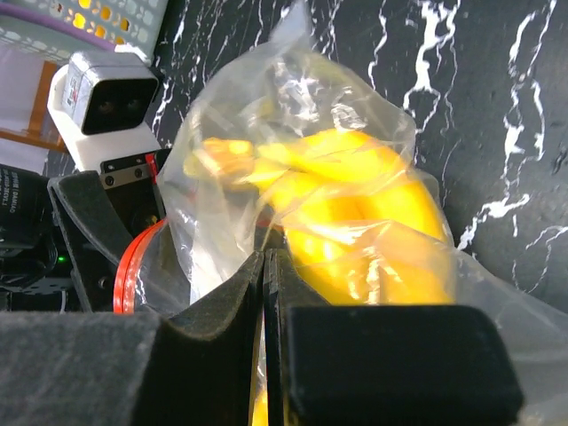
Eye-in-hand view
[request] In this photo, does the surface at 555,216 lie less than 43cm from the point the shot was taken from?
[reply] yes
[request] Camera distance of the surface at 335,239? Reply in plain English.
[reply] 16.5cm, roughly.
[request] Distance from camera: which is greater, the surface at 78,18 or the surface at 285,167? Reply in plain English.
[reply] The farther one is the surface at 78,18.
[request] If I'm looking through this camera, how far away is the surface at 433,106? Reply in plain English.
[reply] The depth is 22.3cm.
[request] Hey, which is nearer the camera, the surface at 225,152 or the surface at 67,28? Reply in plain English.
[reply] That would be the surface at 225,152.
